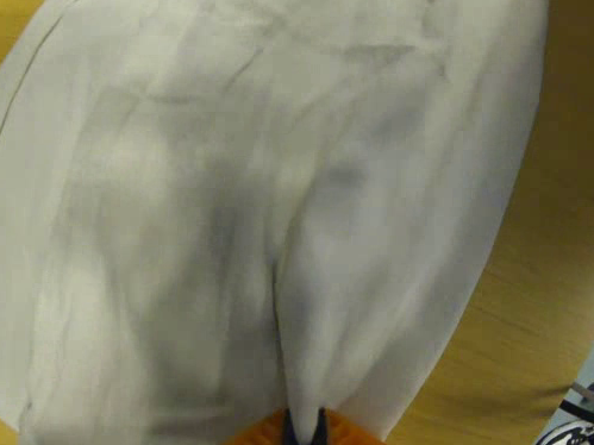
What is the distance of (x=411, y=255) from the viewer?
0.511 ft

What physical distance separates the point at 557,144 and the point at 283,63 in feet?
0.493

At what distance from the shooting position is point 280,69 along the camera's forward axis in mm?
168

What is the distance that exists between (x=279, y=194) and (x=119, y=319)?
9.8 cm

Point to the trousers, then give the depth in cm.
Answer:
[251,152], 16.4 cm

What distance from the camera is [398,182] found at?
0.515 ft

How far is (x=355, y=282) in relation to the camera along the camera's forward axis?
151 mm

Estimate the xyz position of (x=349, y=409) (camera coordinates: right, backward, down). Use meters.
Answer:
(0.023, -0.151, 0.095)

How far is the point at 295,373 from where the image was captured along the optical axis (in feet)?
0.474

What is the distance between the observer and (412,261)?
6.14 inches

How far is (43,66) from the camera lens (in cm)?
18.1

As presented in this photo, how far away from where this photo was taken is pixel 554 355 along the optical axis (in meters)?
0.155

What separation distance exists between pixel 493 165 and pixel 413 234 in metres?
0.057

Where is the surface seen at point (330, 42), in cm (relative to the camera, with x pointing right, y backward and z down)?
(1.6, -16.9, -10.2)

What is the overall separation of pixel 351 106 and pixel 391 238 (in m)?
0.069
